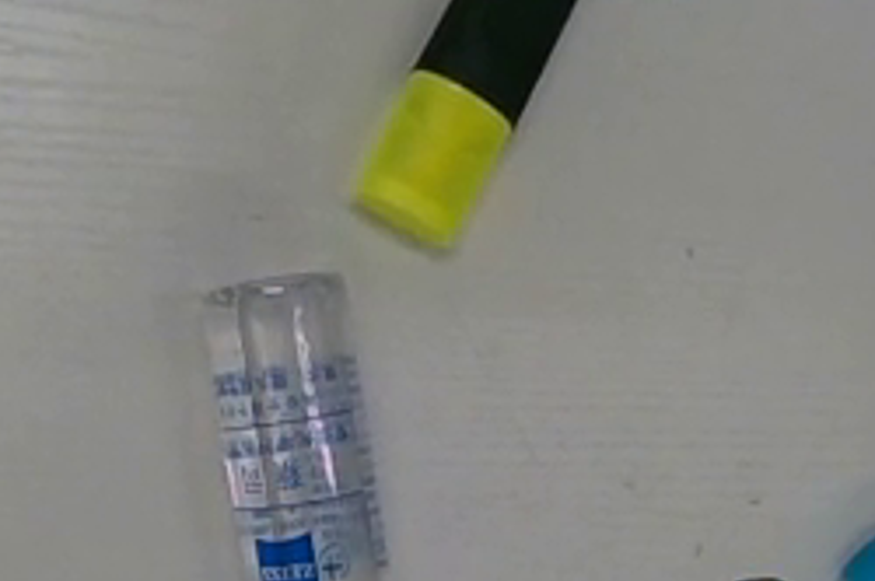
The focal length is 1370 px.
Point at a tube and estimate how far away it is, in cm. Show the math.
Location: (292, 460)
Edge pixels: (245, 577), (387, 556)
Size in pixels = √((387 - 245)² + (577 - 556)²) = 144 px
True size ≈ 3.1 cm
Distance = focal length · true size / size in pixels = 1370 · 3.1 / 144 = 29.5 cm
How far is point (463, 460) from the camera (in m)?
0.33
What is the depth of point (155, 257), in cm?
30.7
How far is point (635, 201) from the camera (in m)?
0.34
